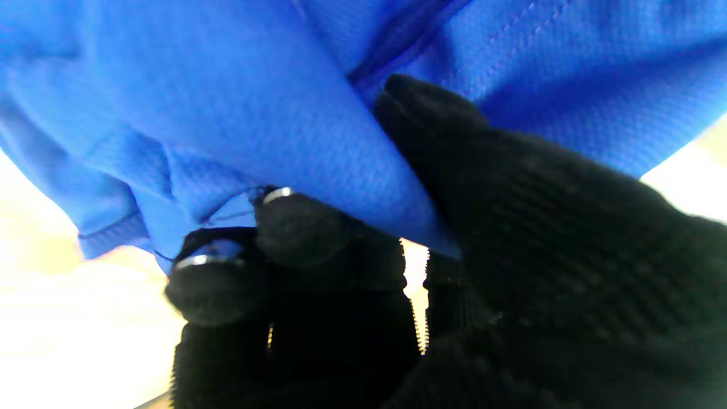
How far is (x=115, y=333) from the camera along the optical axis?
0.217 meters

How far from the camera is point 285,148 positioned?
0.075 meters

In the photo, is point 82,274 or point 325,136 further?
point 82,274

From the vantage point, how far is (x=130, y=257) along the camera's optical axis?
0.155 m

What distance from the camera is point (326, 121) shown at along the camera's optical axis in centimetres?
7.4

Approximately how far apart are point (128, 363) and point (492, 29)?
0.379 m

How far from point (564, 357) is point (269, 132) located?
0.073m

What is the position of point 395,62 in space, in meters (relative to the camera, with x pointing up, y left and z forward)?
(0.057, -0.012, 0.125)

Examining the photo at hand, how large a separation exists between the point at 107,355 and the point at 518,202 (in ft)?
1.065

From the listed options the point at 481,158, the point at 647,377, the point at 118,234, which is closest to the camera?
the point at 647,377

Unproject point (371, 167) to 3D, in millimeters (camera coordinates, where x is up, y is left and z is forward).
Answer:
(9, -1, 77)

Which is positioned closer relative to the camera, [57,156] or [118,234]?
[57,156]

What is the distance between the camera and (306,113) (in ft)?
0.240

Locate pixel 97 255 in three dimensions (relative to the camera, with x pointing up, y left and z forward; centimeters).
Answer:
(-2.3, 11.8, 13.5)

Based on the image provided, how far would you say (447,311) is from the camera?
0.353ft

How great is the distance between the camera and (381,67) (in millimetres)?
124

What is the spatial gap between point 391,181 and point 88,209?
0.393ft

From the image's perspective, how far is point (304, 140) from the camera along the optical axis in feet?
0.244

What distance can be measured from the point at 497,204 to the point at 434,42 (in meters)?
0.090

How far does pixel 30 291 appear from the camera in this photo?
14.3 centimetres

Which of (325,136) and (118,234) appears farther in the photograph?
(118,234)

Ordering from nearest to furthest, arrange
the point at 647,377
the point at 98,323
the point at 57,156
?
1. the point at 647,377
2. the point at 57,156
3. the point at 98,323
